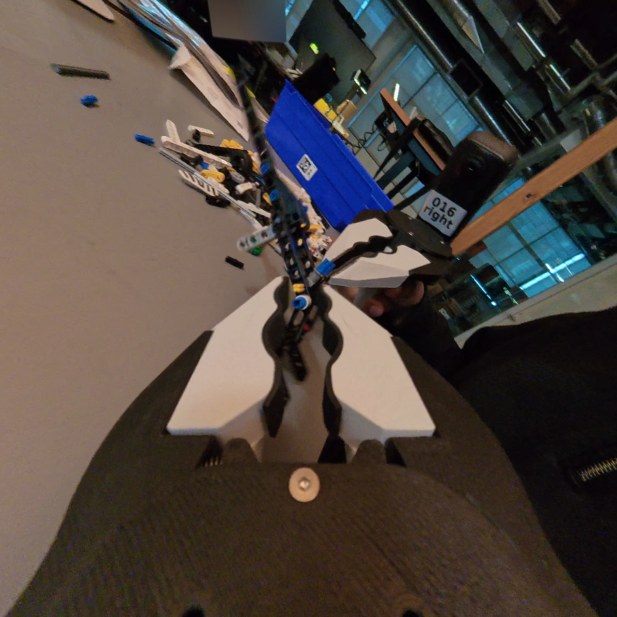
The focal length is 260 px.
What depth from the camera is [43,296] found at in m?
0.117

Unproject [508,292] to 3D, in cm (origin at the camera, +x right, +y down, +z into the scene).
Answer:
(370.1, -30.0, 478.9)

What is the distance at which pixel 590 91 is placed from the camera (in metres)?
2.935

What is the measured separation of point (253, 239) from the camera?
16.0cm

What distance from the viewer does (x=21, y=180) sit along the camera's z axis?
0.139 m

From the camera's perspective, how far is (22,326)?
106mm

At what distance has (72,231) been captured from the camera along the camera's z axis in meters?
0.143

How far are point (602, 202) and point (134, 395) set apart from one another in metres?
4.936

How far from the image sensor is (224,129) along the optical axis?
0.404 metres

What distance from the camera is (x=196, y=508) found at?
4.7cm

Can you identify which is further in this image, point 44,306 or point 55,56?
point 55,56

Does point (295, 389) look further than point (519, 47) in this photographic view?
No

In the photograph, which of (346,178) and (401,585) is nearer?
(401,585)

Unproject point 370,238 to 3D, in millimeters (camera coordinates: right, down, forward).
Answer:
(48, -54, 201)

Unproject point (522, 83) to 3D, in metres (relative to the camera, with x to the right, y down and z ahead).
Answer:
(3.098, -3.257, 3.750)

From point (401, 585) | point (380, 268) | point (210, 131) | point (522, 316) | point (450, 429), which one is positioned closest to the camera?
point (401, 585)

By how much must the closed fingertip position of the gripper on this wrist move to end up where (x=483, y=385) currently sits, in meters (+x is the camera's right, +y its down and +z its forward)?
(0.182, 0.094, 0.116)

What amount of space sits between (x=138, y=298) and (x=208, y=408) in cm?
11.2

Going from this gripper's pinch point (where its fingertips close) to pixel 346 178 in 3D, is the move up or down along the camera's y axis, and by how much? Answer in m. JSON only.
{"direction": "up", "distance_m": 0.228}

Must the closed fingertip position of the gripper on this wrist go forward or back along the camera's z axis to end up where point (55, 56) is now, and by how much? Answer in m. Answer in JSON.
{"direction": "forward", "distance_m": 0.066}

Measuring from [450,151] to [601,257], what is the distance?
4.458 metres

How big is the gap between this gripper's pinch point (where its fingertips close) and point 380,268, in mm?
57

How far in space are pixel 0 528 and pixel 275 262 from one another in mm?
245

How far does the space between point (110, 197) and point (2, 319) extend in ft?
0.353

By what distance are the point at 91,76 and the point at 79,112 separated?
0.238ft

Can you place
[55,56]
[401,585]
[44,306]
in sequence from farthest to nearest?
[55,56]
[44,306]
[401,585]

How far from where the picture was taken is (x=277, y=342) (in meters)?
0.106
